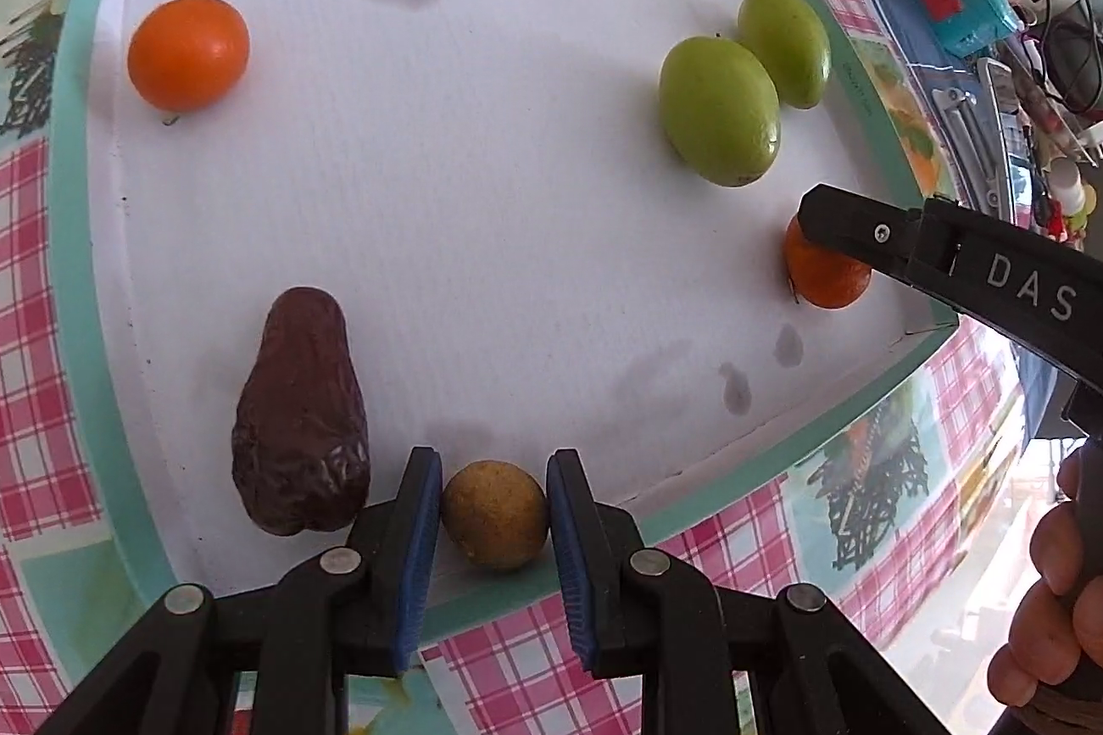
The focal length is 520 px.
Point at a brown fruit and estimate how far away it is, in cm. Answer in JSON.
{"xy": [495, 515], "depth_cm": 10.8}
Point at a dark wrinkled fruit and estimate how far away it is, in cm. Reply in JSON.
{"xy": [302, 457], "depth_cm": 9.4}
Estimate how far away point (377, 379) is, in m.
0.130
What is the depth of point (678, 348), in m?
0.151
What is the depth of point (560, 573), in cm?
9.6
